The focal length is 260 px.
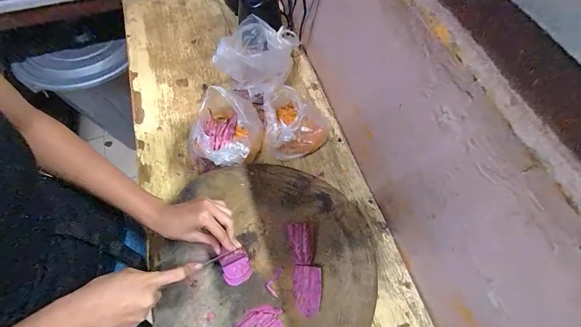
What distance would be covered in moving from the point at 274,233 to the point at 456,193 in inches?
10.82

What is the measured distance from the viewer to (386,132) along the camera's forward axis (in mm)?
452

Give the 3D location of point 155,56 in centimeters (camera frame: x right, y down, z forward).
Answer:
(-34.5, -27.2, 67.5)

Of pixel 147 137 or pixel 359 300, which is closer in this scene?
pixel 359 300

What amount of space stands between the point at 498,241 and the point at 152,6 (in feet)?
2.949

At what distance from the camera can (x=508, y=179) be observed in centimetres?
23.9

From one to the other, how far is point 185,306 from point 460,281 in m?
0.388

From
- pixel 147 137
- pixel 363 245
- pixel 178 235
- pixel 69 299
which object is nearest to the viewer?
pixel 69 299

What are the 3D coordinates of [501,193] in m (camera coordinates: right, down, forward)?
(0.201, 0.028, 0.252)

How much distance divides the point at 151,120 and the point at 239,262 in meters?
0.384

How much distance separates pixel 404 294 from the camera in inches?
18.02

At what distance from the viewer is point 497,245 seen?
10.89 inches

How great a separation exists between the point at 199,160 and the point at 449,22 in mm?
433

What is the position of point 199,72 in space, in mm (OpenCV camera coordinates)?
(-226, -227, 660)

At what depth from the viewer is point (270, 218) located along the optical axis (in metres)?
0.460

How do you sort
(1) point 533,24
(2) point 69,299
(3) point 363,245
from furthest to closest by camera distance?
(3) point 363,245
(2) point 69,299
(1) point 533,24

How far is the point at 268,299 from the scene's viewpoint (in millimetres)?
405

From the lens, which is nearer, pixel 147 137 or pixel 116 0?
pixel 147 137

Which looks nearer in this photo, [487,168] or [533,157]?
[533,157]

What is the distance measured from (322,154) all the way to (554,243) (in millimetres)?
394

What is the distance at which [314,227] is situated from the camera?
456 mm

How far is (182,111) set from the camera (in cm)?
60.7

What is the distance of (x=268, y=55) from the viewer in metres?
0.582
